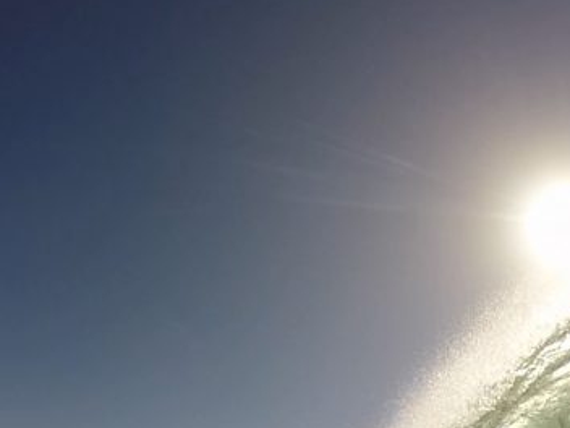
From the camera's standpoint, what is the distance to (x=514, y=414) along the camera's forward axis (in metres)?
9.71

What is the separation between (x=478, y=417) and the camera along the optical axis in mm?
10692

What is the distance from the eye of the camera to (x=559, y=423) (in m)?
8.56

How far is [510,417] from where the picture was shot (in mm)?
9702

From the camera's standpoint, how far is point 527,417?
929 cm

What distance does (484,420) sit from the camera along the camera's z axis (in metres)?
10.3

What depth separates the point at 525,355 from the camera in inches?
449

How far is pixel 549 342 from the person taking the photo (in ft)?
36.2
